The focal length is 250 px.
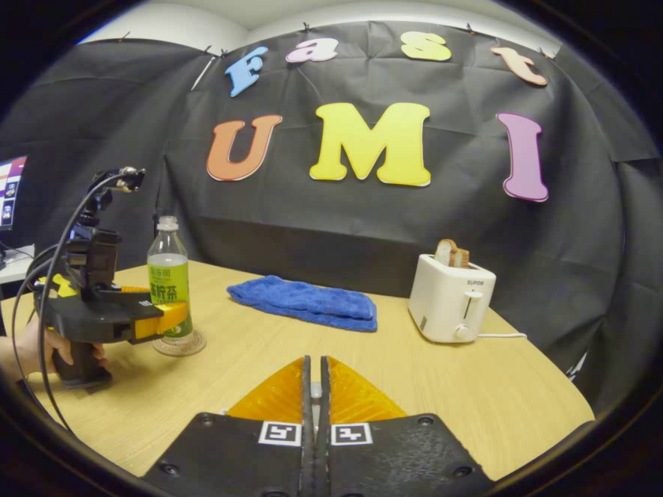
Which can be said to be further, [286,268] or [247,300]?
[286,268]

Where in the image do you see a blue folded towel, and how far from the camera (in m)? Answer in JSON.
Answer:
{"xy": [306, 303], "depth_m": 0.509}

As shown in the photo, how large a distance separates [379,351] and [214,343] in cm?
28.3

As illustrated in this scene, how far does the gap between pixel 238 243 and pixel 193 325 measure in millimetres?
441

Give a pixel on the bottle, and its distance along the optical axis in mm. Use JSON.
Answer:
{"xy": [168, 279], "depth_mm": 266}

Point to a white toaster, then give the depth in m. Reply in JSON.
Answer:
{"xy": [454, 300], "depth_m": 0.380}

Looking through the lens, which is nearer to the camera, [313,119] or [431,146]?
[431,146]

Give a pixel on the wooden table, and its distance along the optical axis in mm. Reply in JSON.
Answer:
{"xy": [437, 397], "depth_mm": 239}

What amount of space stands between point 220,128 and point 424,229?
0.870 m

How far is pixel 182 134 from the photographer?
0.786 m

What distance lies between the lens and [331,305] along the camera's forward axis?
19.87 inches

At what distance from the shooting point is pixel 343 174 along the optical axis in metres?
0.653

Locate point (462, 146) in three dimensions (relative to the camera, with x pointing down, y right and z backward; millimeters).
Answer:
(-320, 363, -528)

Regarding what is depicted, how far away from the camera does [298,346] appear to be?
1.207 ft

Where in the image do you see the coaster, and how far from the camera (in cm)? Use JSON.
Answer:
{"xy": [179, 350], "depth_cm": 27.8}

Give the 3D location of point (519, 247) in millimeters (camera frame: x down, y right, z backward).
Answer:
(-7, 526, -507)

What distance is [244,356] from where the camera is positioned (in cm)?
30.9

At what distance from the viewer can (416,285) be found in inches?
21.75

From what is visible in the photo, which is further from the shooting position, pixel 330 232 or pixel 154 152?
pixel 154 152

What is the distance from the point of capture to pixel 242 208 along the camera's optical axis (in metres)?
0.749

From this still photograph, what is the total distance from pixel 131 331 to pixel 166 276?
0.114 meters

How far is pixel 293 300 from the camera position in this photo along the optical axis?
53.0 cm
